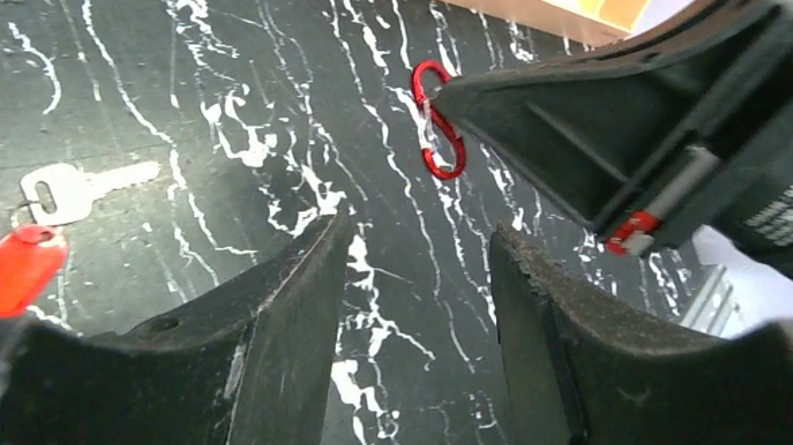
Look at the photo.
Of the two sideways gaps around the red-tagged key @ (34, 251), is the gap to the left border the smaller one? Answer: Yes.
If the camera had to face away from the white key @ (73, 188), which way would it rotate, right or left? Answer: Right.
Using clock directions with 12 straight ahead, is the red-tagged key @ (34, 251) nearer 3 o'clock or 9 o'clock for someone behind the camera facing the same way? Answer: 9 o'clock.
